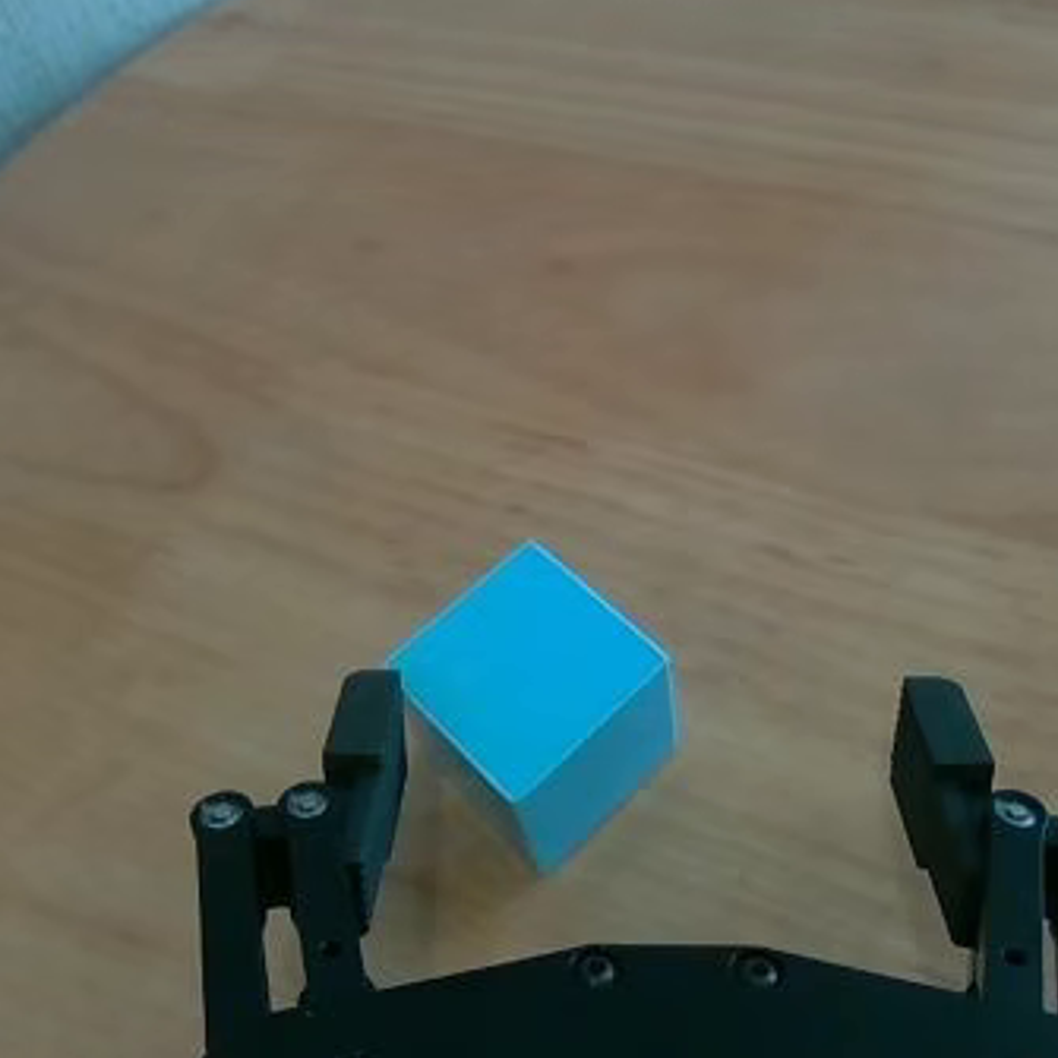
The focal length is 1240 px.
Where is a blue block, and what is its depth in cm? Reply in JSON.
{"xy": [535, 677], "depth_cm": 17.7}
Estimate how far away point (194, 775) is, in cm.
20.6
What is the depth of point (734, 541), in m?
0.223
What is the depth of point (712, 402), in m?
0.244
